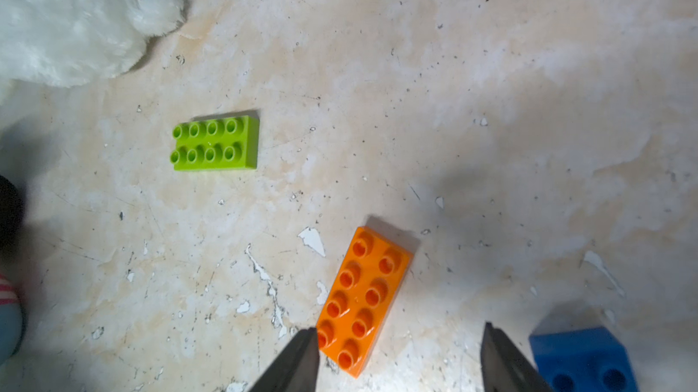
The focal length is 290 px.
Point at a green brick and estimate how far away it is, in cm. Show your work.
Location: (216, 143)
Edge pixels: (214, 117), (215, 169)
Span in the image = √((215 − 214)² + (169 − 117)²) = 52 px
Real span ≈ 3.1 cm
Distance from the camera = focal length × real span ÷ span in the image = 290 × 3.1 ÷ 52 = 17.3 cm
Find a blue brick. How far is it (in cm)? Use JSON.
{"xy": [589, 370], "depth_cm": 10.4}
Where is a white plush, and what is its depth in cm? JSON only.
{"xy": [47, 11], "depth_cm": 15.9}
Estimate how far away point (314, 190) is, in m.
0.170
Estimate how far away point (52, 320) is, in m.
0.242
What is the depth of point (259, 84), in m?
0.190
